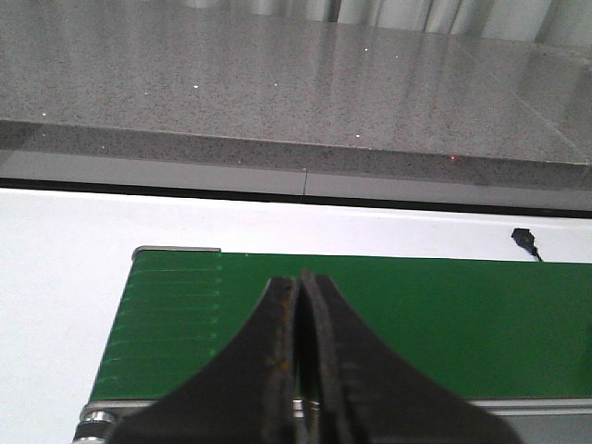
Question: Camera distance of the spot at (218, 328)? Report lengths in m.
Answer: 0.358 meters

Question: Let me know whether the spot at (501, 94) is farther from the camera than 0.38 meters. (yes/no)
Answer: yes

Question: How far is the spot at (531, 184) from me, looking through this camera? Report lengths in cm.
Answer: 62.0 centimeters

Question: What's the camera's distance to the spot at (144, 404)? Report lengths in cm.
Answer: 30.0 centimeters

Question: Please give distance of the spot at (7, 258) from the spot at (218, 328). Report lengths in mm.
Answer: 282 millimeters

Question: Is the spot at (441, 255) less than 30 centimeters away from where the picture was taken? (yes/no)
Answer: no

